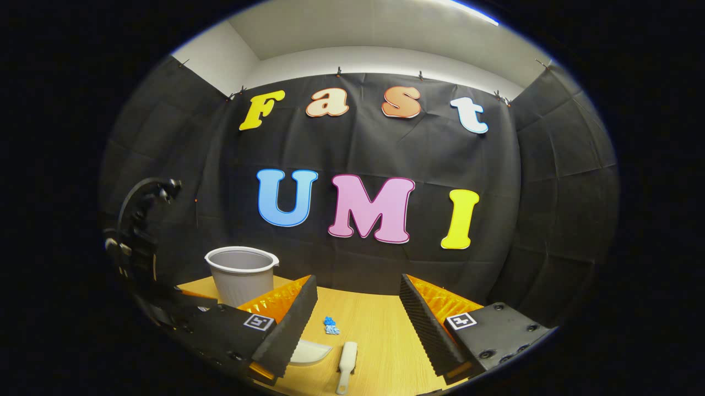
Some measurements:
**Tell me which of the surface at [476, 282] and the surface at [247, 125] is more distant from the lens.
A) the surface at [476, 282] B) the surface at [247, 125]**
B

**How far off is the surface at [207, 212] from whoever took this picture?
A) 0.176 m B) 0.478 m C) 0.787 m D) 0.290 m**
C

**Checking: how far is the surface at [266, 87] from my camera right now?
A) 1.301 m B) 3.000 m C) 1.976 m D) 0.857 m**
D

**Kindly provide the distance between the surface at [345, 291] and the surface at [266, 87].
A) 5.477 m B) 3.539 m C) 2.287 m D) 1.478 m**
D

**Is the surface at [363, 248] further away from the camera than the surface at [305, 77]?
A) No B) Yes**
A

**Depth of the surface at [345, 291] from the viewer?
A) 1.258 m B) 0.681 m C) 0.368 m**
B

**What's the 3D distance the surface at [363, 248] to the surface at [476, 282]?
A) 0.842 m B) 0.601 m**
B

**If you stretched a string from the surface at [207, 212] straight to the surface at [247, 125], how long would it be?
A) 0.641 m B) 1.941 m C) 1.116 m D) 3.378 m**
A

